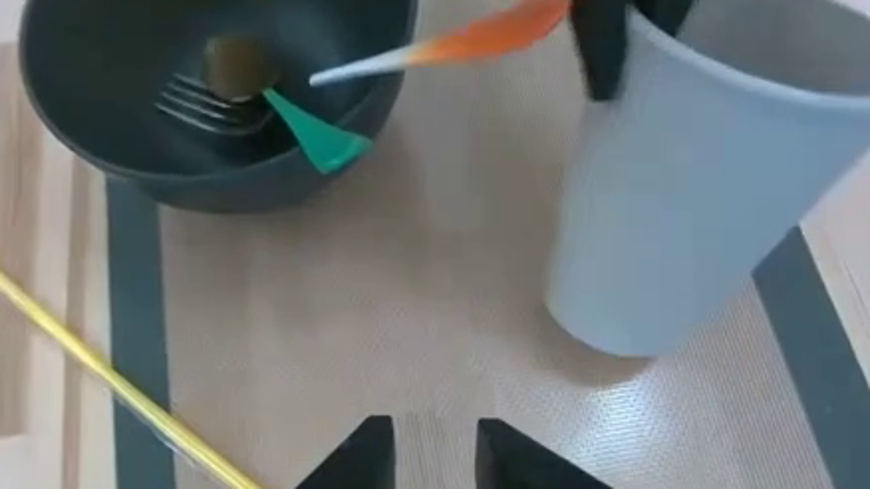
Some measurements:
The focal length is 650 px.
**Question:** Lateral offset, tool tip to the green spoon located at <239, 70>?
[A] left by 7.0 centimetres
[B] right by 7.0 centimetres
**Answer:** [A]

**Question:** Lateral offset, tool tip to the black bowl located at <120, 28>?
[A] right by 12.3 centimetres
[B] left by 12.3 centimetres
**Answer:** [B]

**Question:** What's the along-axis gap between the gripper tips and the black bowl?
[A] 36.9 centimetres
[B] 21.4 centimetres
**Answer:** [B]

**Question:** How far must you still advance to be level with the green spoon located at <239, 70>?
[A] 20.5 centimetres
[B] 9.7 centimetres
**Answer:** [A]

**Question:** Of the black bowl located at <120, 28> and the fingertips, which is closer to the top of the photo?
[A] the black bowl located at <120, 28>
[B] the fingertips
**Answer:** [A]

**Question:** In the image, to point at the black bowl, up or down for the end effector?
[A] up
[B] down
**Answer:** [A]

